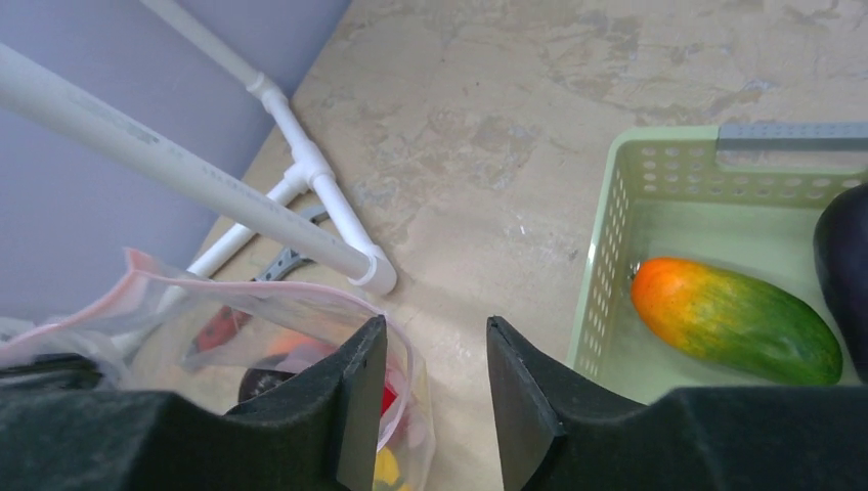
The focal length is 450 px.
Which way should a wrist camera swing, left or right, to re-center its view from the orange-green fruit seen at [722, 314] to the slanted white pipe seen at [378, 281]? left
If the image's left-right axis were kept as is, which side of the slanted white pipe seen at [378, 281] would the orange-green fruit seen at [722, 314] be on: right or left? right
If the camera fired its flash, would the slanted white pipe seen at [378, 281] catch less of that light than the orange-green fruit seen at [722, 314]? yes
